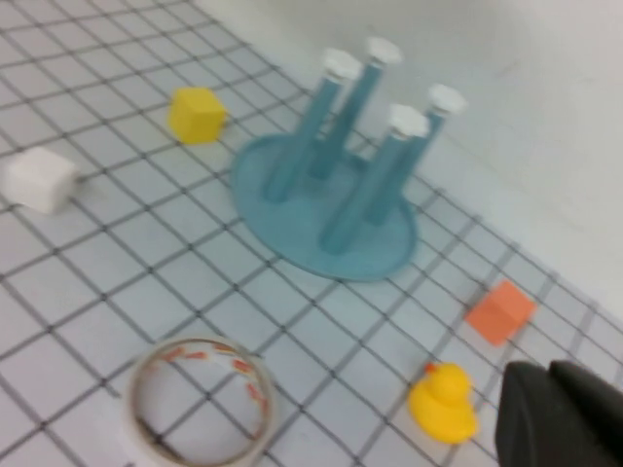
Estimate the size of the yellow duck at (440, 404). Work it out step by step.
True span ≈ 5.4 cm
Edge pixels: (434, 363), (447, 444)
Span in pixels = √((447 − 434)² + (444 − 363)²) = 82 px
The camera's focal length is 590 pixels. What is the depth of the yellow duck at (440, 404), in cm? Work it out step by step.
Distance from the camera = focal length × true span ÷ span in pixels = 590 × 5.4 ÷ 82 = 38.9 cm
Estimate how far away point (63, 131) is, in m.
0.477
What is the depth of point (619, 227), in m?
0.551
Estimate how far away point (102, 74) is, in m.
0.547
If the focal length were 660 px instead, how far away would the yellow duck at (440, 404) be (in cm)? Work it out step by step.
Distance from the camera = focal length × true span ÷ span in pixels = 660 × 5.4 ÷ 82 = 43.5 cm
